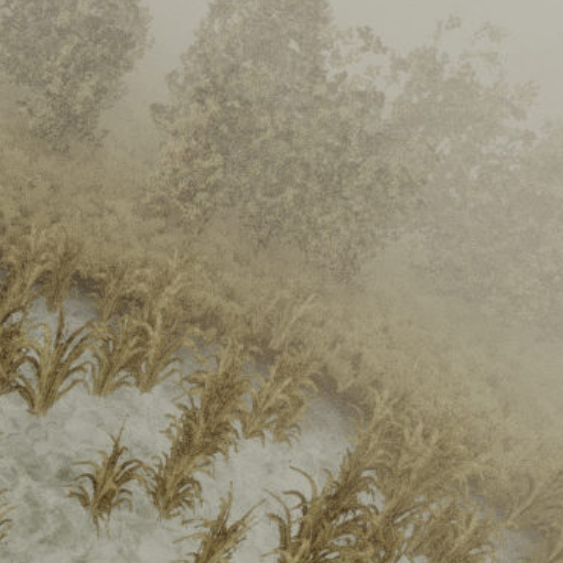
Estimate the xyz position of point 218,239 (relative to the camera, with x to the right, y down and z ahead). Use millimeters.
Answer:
(-1506, -1005, 11174)

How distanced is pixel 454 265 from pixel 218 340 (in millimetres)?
8594

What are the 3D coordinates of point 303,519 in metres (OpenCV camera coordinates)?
(0.19, 2.42, 5.41)

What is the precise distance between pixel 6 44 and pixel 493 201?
13.3 meters

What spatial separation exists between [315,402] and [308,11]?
8492 millimetres

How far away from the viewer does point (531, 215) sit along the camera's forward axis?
13329 millimetres

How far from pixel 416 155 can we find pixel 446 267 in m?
3.61

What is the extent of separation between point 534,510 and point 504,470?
882mm

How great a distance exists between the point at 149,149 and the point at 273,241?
5063mm

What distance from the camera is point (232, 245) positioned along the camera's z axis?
1140 centimetres

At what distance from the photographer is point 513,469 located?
31.0ft

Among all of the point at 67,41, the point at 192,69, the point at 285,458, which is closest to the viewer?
the point at 285,458

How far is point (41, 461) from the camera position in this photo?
19.3ft

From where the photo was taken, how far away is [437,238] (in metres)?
14.6

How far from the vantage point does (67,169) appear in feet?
36.6

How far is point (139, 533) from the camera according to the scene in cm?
585

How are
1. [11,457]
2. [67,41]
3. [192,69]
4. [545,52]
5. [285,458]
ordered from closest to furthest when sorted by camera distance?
1. [11,457]
2. [285,458]
3. [67,41]
4. [192,69]
5. [545,52]

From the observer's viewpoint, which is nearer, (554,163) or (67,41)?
(67,41)

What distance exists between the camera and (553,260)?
13.6m

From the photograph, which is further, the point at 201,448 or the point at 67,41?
the point at 67,41

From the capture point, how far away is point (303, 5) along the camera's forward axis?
446 inches

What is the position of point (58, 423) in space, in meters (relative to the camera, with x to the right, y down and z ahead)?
(-2.93, 1.83, 6.32)

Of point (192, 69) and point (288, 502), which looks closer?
point (288, 502)
